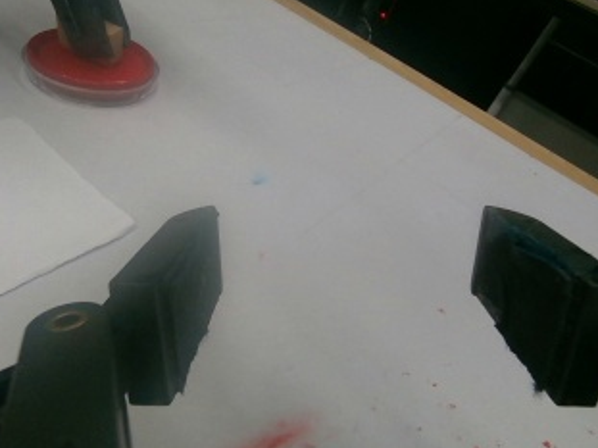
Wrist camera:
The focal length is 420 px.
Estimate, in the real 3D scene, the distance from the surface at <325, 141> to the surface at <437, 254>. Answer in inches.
4.6 in.
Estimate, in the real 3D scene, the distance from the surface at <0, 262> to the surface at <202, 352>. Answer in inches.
3.6 in.
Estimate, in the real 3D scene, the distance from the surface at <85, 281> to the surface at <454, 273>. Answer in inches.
7.7 in.
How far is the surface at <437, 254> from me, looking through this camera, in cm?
25.6 cm.
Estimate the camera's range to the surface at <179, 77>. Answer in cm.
31.6 cm.
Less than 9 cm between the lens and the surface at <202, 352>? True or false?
False.
